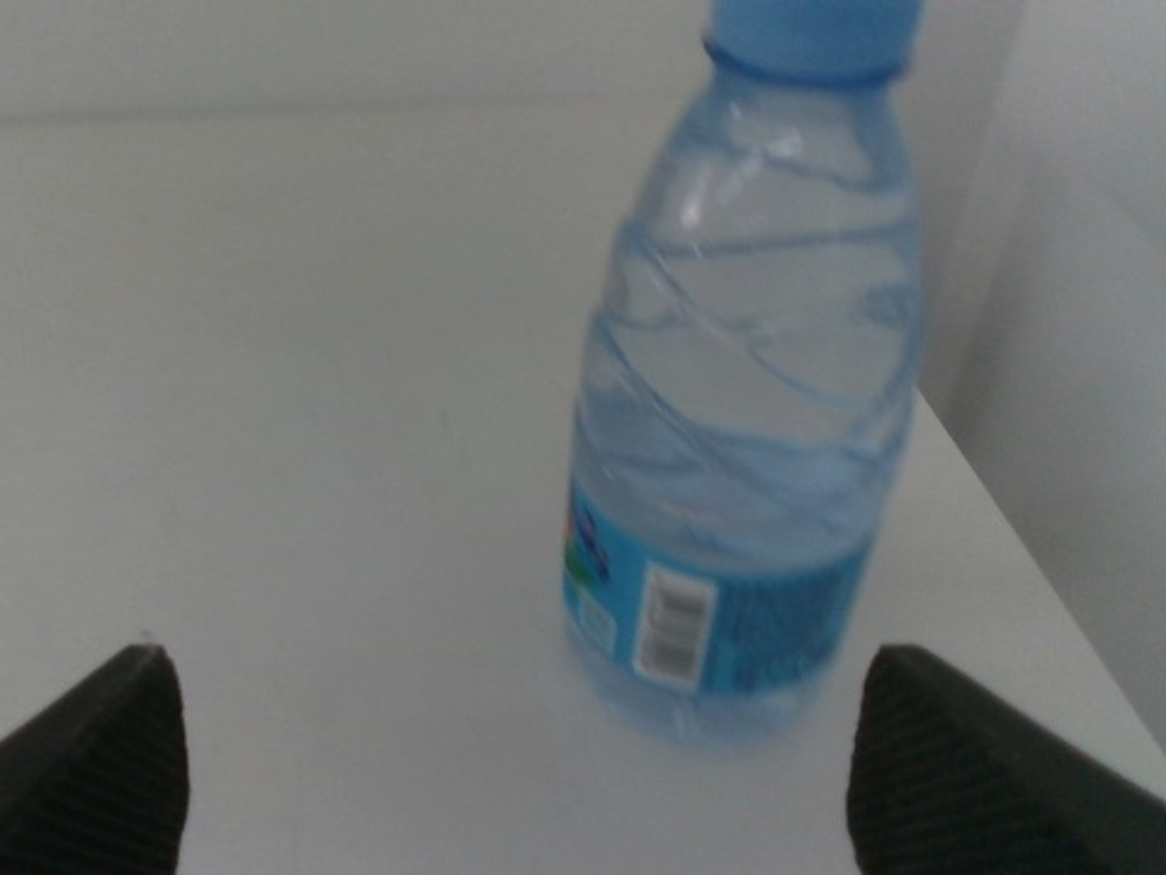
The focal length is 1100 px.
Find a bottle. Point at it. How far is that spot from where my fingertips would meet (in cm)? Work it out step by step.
Where the fingertips would meet: pixel (523, 728), depth ≈ 11.9 cm
Bottle: pixel (756, 331), depth ≈ 18.1 cm
Ahead = object depth - fingertip depth = 18.1 - 11.9 = 6.2 cm
Right of the fingertips ≈ 4.2 cm
Down from the fingertips ≈ -4.9 cm
Distance = sqrt(ahead^2 + right^2 + down^2) = sqrt(6.2^2 + 4.2^2 + (-4.9)^2) = 8.9 cm
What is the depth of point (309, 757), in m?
0.247
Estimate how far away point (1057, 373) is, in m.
0.510
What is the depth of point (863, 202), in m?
0.174
